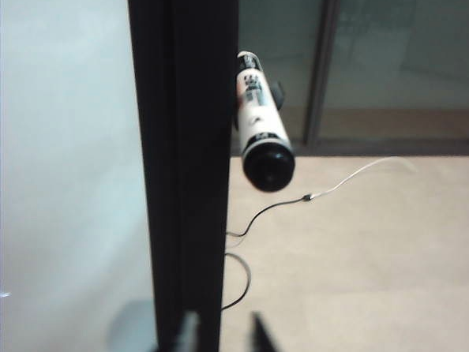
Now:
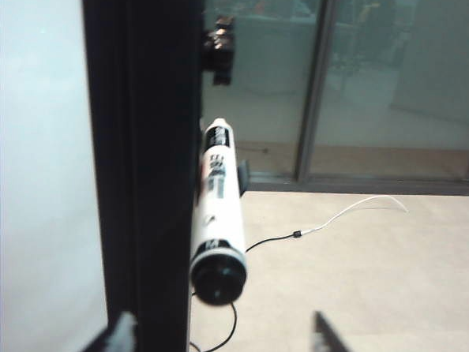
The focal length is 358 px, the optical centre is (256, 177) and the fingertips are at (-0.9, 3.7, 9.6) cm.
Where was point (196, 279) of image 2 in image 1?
[249, 167]
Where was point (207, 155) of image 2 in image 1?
[240, 76]
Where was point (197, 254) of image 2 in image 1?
[248, 145]
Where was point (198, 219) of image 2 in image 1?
[243, 122]
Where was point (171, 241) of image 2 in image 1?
[214, 153]
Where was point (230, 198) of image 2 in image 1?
[270, 105]
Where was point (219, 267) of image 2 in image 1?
[271, 152]
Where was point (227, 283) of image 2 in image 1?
[278, 169]
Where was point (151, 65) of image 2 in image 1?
out of view
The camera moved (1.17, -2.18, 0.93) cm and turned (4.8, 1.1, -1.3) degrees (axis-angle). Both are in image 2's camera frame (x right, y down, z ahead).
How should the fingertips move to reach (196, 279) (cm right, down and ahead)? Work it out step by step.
In image 1: (249, 167)
Lens distortion: small
Corrected for the turn = (249, 167) rotated by (-4.8, -1.1, 1.3) degrees = (242, 197)
Shift in y = 197 − 279 = -82 px
Pixels from centre = 197 − 177 = 20 px
Depth = (focal length × move down − pixels from centre × move ahead) / shift = (358 × (-2.18) − 20 × 0.93) / (-82) = (-780.44 − 18.6) / (-82) = -799.04 / (-82) = 9.7 cm
Right of the camera = (x − centre x) × depth / focal length = (196 − 256) × 9.7 / 358 = -1.6 cm
Down from the camera = (y − centre y) × depth / focal length = (279 − 177) × 9.7 / 358 = 2.8 cm
From the fingertips = (right, down, depth) − fingertips = (-1.6, 2.8, 9.7) − (-0.9, 3.7, 9.6) = (-0.7, -0.9, 0.1) cm
If I closed now, would that point be between the fingertips? maybe
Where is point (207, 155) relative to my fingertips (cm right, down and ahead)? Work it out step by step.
In image 1: (240, 76)
Lens distortion: small
Corrected for the turn = (240, 76) rotated by (-4.8, -1.1, 1.3) degrees = (235, 107)
Shift in y = 107 − 155 = -48 px
Pixels from centre = 107 − 177 = -70 px
Depth = (focal length × move down − pixels from centre × move ahead) / shift = (358 × (-2.18) − (-70) × 0.93) / (-48) = (-780.44 − (-65.1)) / (-48) = -715.34 / (-48) = 14.9 cm
Right of the camera = (x − centre x) × depth / focal length = (207 − 256) × 14.9 / 358 = -2.0 cm
Down from the camera = (y − centre y) × depth / focal length = (155 − 177) × 14.9 / 358 = -0.9 cm
From the fingertips = (right, down, depth) − fingertips = (-2.0, -0.9, 14.9) − (-0.9, 3.7, 9.6) = (-1.1, -4.6, 5.3) cm
If I closed now, would that point be between the fingertips? no
